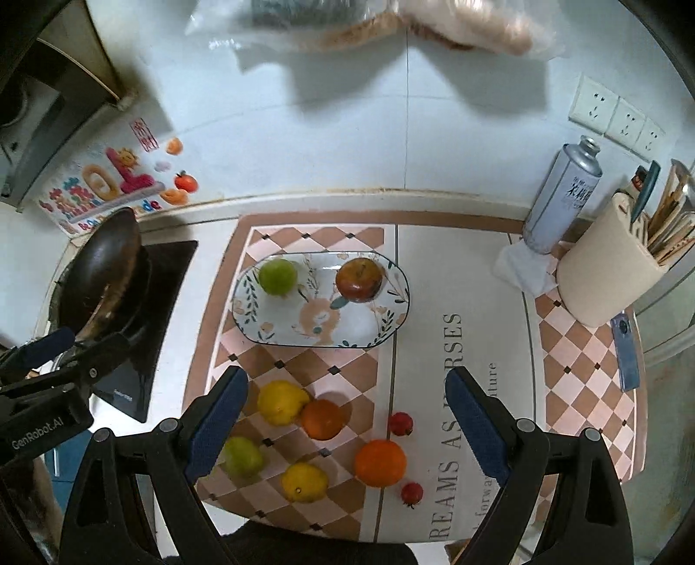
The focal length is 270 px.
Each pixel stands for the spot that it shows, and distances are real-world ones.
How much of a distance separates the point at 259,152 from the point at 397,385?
17.12 inches

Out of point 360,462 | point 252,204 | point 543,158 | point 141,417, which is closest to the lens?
point 360,462

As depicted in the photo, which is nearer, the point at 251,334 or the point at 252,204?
the point at 251,334

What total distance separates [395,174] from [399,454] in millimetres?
428

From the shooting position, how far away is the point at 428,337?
0.38 m

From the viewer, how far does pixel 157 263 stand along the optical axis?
0.51 meters

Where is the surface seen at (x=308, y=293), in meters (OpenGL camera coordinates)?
(-0.059, 0.004, -0.425)

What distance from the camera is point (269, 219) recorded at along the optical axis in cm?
52.1

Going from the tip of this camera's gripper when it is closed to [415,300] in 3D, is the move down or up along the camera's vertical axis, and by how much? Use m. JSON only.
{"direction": "up", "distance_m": 0.029}

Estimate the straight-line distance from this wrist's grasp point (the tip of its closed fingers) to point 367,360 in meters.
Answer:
0.25

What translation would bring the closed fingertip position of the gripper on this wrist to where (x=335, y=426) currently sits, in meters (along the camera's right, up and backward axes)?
(-0.013, -0.122, -0.169)

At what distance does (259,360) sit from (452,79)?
1.626ft

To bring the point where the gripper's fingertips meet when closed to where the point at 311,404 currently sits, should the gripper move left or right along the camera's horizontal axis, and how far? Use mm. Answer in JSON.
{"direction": "left", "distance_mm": 44}

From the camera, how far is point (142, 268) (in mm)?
414

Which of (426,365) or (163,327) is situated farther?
(163,327)

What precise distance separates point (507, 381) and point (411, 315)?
7.15 inches

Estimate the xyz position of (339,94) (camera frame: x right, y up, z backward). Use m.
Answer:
(-0.009, 0.281, -0.297)

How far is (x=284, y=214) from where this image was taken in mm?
521

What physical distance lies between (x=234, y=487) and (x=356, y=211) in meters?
0.53

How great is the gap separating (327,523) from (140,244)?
56.5 cm

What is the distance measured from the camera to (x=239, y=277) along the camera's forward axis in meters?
0.46

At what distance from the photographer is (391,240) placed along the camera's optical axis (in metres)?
0.46

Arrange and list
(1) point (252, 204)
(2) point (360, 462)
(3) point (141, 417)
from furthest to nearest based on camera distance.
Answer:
(1) point (252, 204) → (3) point (141, 417) → (2) point (360, 462)

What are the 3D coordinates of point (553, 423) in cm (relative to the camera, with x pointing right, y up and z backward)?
(31.7, -19.5, -28.2)

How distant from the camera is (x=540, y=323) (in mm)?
357

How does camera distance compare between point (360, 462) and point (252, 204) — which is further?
point (252, 204)

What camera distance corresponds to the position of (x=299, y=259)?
0.44 m
